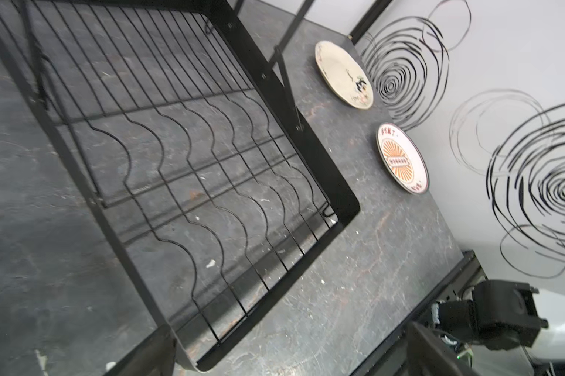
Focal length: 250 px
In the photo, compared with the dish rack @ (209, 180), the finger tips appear lower.
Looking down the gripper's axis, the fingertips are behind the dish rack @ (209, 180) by 23.6 centimeters.
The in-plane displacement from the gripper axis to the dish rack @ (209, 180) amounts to 10.4 centimeters to the left and 4.3 centimeters down.
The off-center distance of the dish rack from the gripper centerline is 10.4 centimeters to the left.
